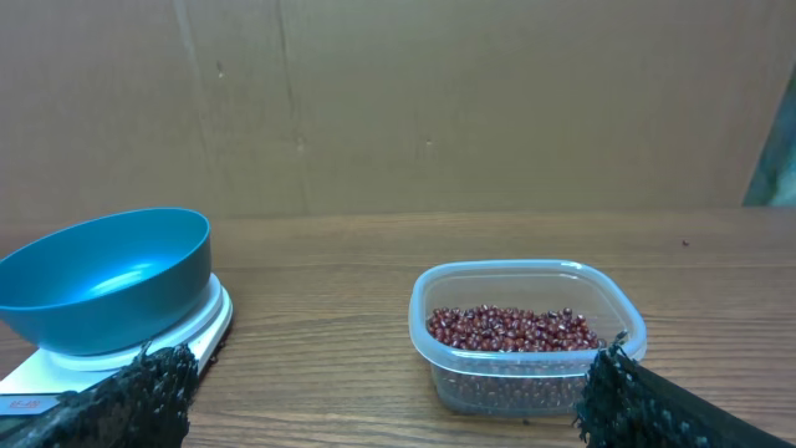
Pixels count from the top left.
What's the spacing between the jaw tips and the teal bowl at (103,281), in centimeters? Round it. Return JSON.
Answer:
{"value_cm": 42}
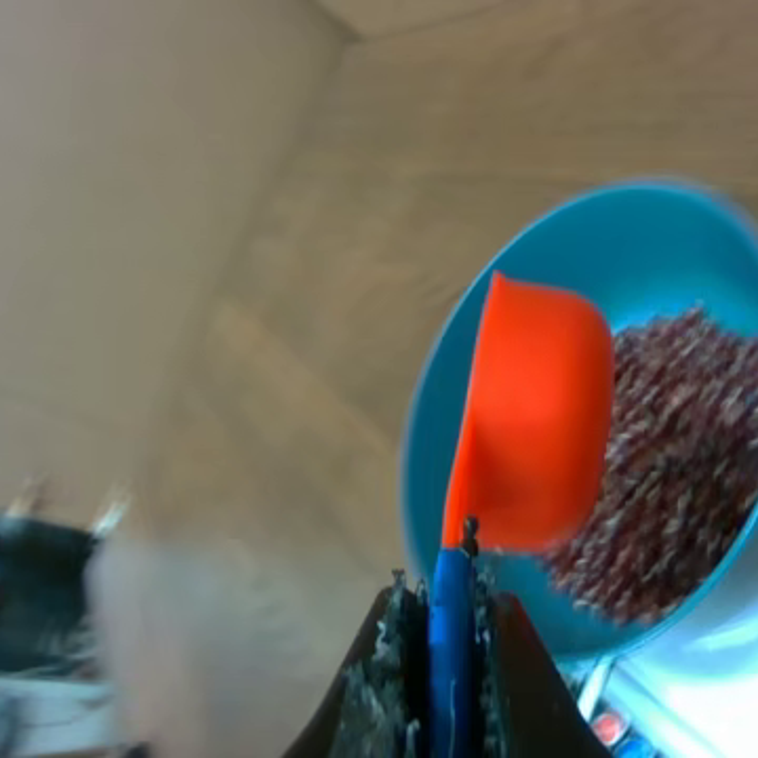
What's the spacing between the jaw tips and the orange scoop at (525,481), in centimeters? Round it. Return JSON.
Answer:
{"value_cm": 5}
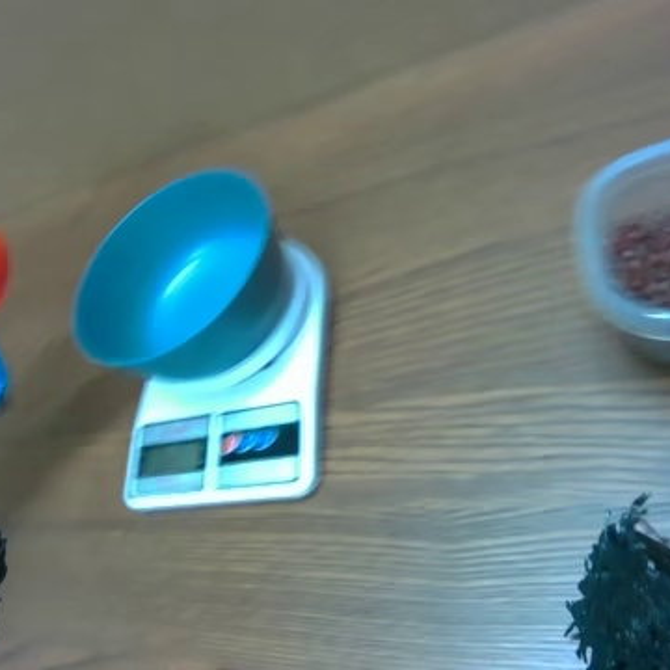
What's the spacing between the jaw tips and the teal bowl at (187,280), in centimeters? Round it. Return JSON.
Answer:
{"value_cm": 42}
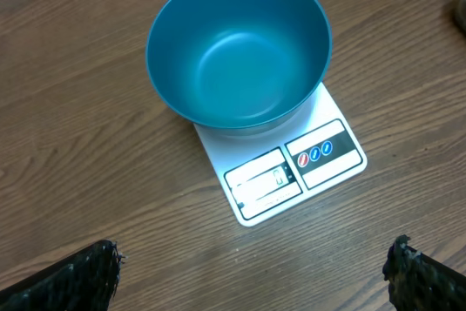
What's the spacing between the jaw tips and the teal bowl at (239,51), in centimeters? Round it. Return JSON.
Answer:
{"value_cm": 27}
